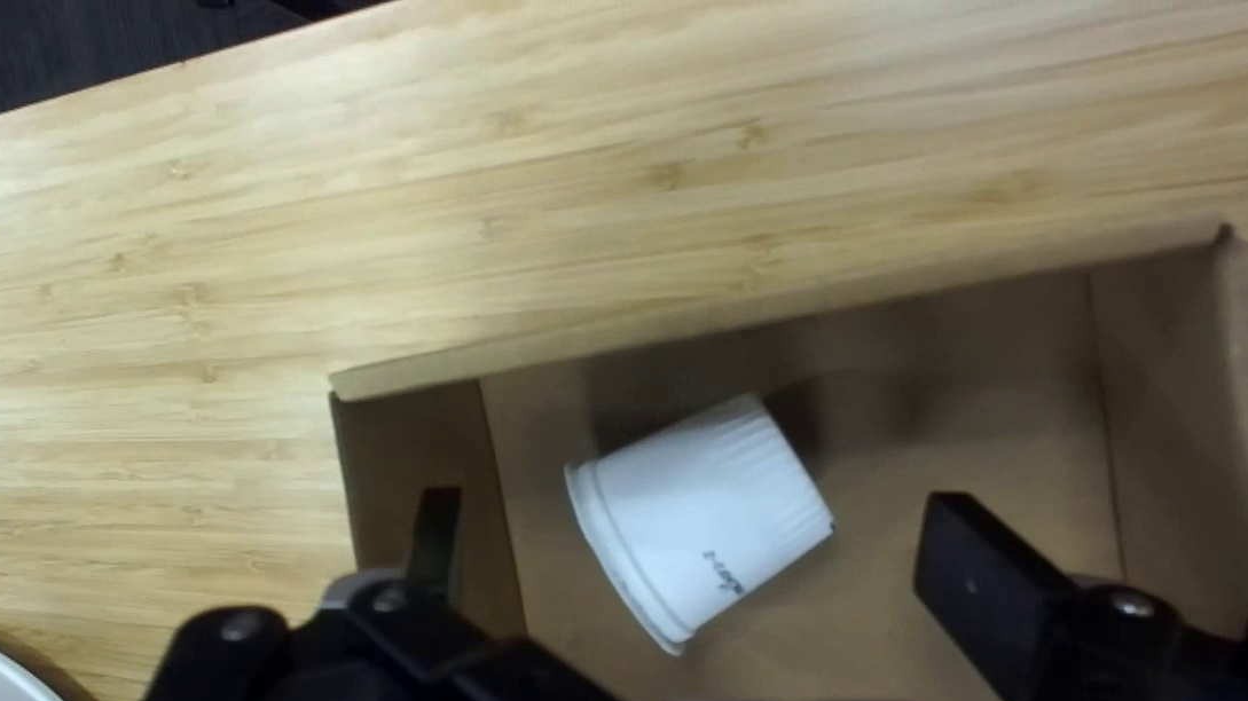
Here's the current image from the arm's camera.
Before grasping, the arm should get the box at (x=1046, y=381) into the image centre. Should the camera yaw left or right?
Right.
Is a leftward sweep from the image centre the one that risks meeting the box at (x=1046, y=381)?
No.
